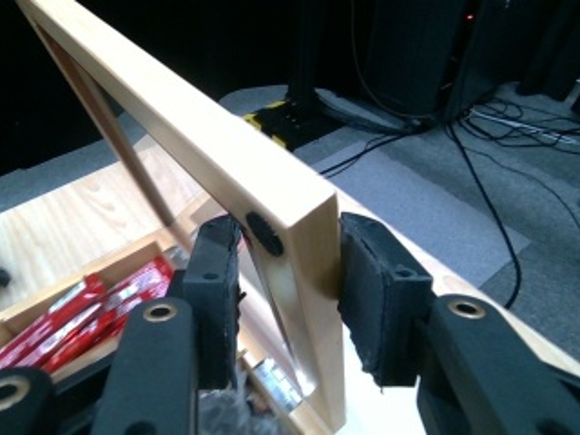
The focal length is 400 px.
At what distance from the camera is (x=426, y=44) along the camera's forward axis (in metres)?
1.41

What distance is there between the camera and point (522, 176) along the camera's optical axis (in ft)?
5.00

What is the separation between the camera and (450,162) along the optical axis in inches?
62.03

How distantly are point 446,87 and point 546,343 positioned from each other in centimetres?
138.1

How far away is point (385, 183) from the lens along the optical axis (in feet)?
4.87

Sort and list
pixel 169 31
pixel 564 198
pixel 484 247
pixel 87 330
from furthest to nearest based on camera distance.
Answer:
pixel 564 198
pixel 484 247
pixel 169 31
pixel 87 330

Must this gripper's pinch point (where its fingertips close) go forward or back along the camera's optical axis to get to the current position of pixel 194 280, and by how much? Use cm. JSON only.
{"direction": "back", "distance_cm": 4.0}

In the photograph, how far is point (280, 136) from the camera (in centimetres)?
162.2

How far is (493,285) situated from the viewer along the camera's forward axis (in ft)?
3.94

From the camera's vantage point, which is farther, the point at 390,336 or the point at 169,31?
the point at 169,31

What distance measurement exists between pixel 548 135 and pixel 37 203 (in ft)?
6.13

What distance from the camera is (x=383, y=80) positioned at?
1576 millimetres

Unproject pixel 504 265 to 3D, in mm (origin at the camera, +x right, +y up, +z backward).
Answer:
(645, -145, -1248)

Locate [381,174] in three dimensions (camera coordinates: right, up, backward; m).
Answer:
(0.339, 0.160, -1.514)

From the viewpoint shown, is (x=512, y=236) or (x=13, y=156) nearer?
(x=13, y=156)

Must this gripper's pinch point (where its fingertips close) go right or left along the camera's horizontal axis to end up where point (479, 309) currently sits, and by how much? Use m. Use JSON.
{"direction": "right", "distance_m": 0.034}

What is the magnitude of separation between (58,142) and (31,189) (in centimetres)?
18.4

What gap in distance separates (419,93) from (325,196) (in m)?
1.62

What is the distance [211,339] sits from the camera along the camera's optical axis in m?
0.07

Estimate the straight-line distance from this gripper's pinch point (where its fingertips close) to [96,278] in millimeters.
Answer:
267

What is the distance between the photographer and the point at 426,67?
1.47 m

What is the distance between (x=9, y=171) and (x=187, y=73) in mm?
670

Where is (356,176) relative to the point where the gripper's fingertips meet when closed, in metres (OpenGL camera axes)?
(0.245, 0.159, -1.392)

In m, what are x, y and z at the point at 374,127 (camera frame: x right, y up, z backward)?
(0.348, 0.375, -1.684)

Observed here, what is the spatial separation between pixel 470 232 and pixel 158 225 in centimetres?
114.4

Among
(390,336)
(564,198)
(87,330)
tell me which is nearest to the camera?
(390,336)
